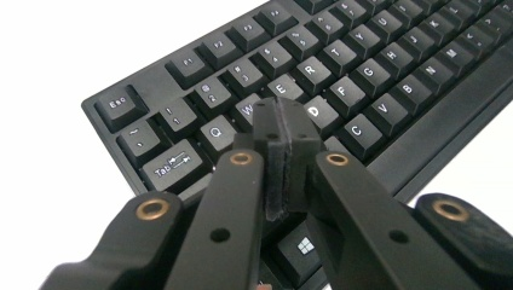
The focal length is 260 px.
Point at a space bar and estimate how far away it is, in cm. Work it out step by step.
Location: (410, 152)
Edge pixels: (434, 105), (459, 131)
Size in the image = sqrt((459 - 434)^2 + (131 - 105)^2) = 36 px
True size ≈ 1.6 cm
Depth = focal length * true size / size in the image = 260 * 1.6 / 36 = 11.6 cm
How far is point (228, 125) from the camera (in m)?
0.116
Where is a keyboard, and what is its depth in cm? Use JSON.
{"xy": [395, 68], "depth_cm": 13.3}
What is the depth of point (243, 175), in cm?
7.1
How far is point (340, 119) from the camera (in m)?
0.122
